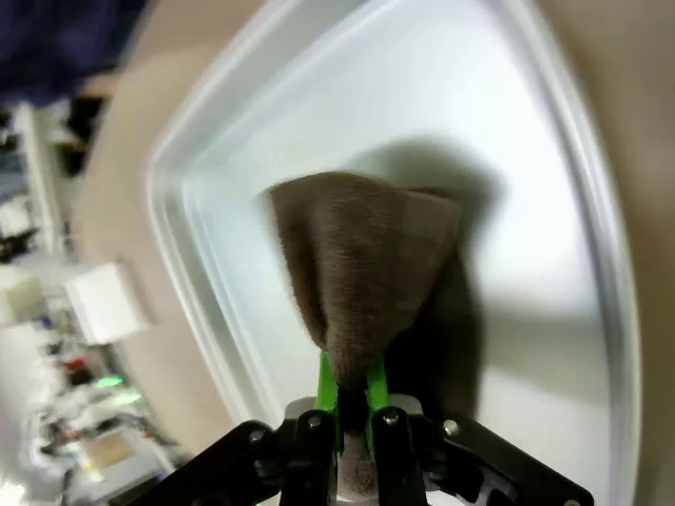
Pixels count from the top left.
Please report the distance between the lens and the surface at (619,366). Tell me briefly.
Approximately 11.1 cm.
depth from camera for the surface at (621,196)
Tell me briefly.
Somewhere near 9.9 cm.
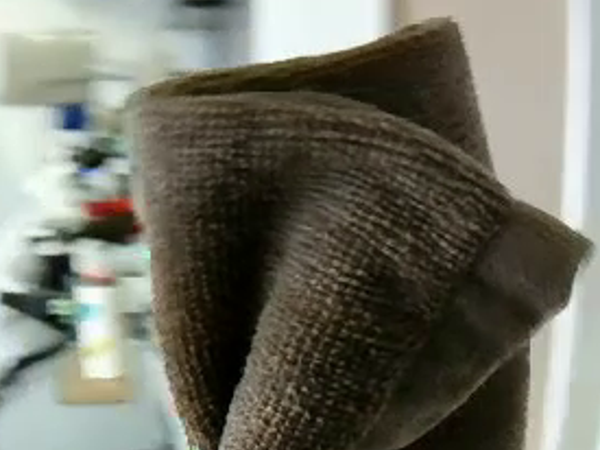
Please report the distance between the lens and the surface at (398,309). Tell me briefly.
Approximately 11.4 cm.
depth from camera for the surface at (457,1)
Tell me briefly.
Somewhere near 50.9 cm.
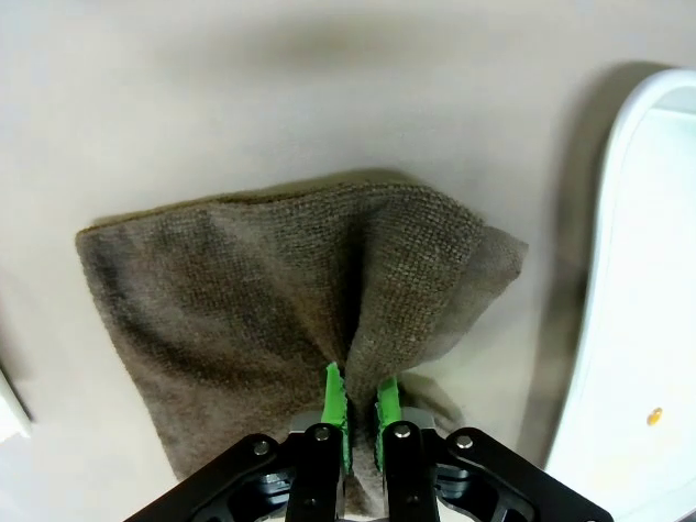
Please report the distance between the lens and the surface at (632,375). Tell me briefly.
Approximately 17.4 cm.
depth from camera for the surface at (617,108)
Tell me briefly.
Somewhere near 12.7 cm.
